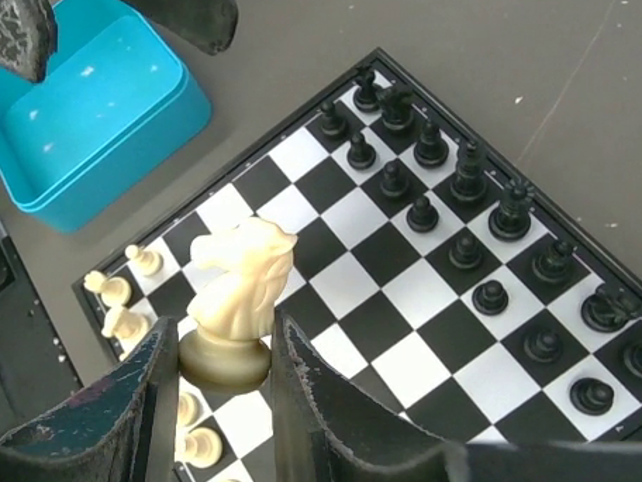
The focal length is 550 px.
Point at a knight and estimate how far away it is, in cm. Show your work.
Location: (240, 289)
Endpoints: (218, 391), (247, 218)
Size in the image = √((247 - 218)² + (391 - 218)²) = 175 px
Actual size ≈ 4.1 cm
Distance = focal length × actual size / size in the image = 550 × 4.1 / 175 = 12.9 cm
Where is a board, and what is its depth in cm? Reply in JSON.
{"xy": [425, 293], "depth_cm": 36.1}
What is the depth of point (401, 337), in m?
0.36
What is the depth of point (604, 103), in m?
0.39
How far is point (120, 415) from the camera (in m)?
0.08
